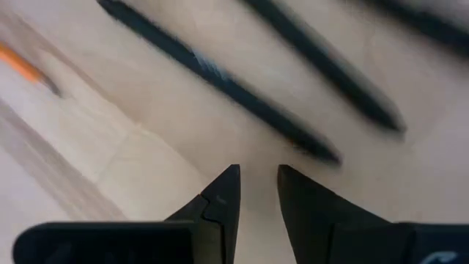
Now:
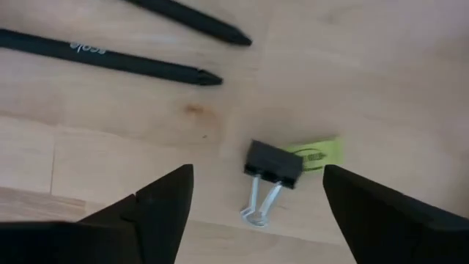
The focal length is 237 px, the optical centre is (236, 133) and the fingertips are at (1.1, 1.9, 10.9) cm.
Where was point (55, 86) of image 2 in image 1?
[158, 86]
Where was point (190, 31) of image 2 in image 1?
[327, 85]
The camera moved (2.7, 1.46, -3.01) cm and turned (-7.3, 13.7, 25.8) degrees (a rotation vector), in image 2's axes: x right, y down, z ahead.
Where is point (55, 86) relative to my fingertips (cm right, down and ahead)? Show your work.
In image 1: (158, 86)
Lens distortion: small
Without the rotation = (158, 86) rotated by (7.3, -13.7, -25.8) degrees = (64, 106)
Parallax in y = 106 - 86 = 20 px
Pixels from centre = 106 - 133 = -27 px
Depth = (focal length * move down - pixels from centre * move ahead) / parallax = (237 * 1.46 - (-27) * (-3.01)) / 20 = (346.02 - 81.27) / 20 = 264.75 / 20 = 13.2 cm
Right of the camera = (x - centre x) * depth / focal length = (55 - 236) * 13.2 / 237 = -10.1 cm
Down from the camera = (y - centre y) * depth / focal length = (86 - 133) * 13.2 / 237 = -2.6 cm
Offset = (right, down, depth) - fingertips = (-10.1, -2.6, 13.2) - (1.1, 1.9, 10.9) = (-11.2, -4.5, 2.3) cm
Between the fingers? no
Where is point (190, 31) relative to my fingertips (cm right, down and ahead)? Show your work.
In image 1: (327, 85)
Lens distortion: small
Without the rotation = (327, 85) rotated by (7.3, -13.7, -25.8) degrees = (235, 34)
Parallax in x = 235 - 190 = 45 px
Pixels from centre = 235 - 236 = -1 px
Depth = (focal length * move right - pixels from centre * move ahead) / parallax = (237 * 2.7 - (-1) * (-3.01)) / 45 = (639.9 - 3.01) / 45 = 636.89 / 45 = 14.2 cm
Right of the camera = (x - centre x) * depth / focal length = (190 - 236) * 14.2 / 237 = -2.8 cm
Down from the camera = (y - centre y) * depth / focal length = (31 - 133) * 14.2 / 237 = -6.1 cm
Offset = (right, down, depth) - fingertips = (-2.8, -6.1, 14.2) - (1.1, 1.9, 10.9) = (-3.9, -8.0, 3.3) cm
Between the fingers? no
